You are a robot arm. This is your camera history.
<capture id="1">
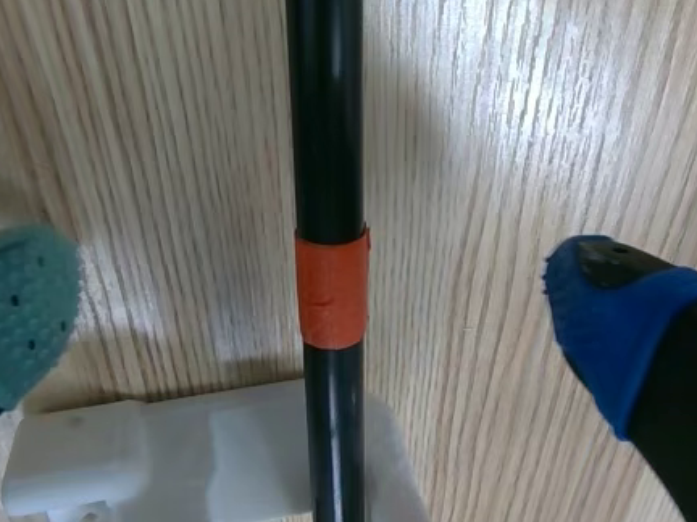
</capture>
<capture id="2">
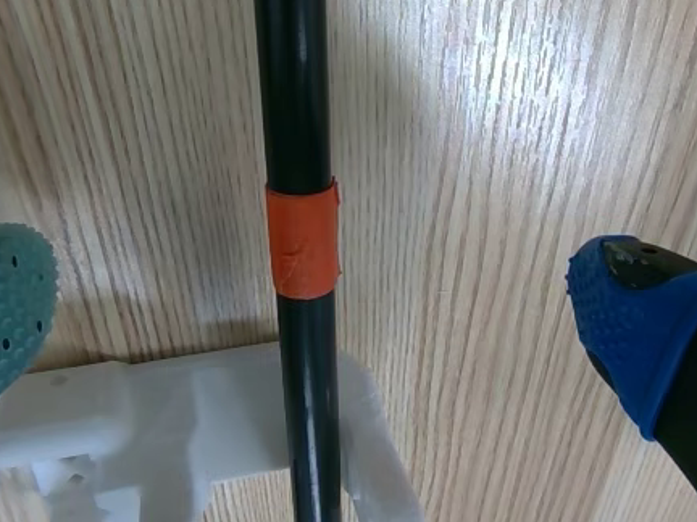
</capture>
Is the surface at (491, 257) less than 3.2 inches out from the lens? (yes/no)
No

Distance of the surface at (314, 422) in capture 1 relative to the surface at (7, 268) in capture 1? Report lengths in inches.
About 2 inches

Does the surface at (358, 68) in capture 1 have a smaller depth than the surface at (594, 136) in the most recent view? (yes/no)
Yes

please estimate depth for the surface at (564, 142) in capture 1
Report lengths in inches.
About 5 inches

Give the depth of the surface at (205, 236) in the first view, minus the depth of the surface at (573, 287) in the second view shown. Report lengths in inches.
1 inch

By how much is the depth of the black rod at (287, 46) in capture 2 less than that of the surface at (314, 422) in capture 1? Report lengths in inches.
1 inch

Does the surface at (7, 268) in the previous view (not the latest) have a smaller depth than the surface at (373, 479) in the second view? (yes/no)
Yes

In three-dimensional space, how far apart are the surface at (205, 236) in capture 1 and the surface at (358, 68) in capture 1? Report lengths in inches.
About 2 inches

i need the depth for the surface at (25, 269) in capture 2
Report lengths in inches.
About 4 inches

